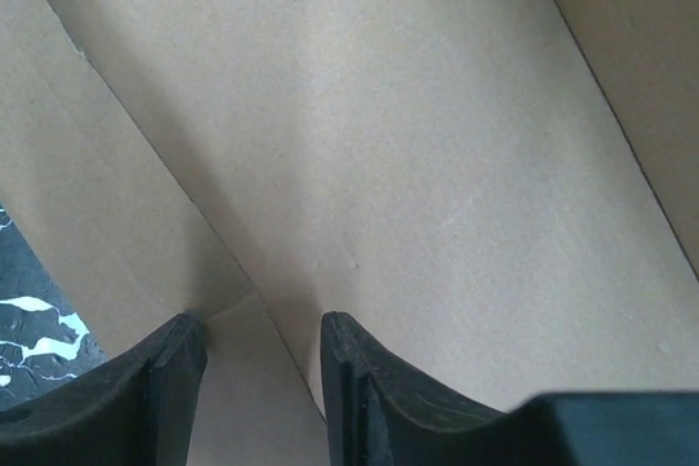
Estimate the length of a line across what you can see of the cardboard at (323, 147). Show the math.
Real size ≈ 17.8 cm
Edge pixels: (58, 282), (566, 26)
Size in the image = √((566 - 58)² + (282 - 26)²) = 569 px
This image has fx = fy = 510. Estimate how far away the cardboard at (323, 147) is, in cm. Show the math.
Distance = focal length · real size / size in the image = 510 · 17.8 / 569 = 16.0 cm
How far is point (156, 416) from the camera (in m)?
0.096
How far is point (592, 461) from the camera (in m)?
0.033
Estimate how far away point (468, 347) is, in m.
0.167
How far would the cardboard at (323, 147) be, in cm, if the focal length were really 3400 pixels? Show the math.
Distance = focal length · real size / size in the image = 3400 · 17.8 / 569 = 106.4 cm
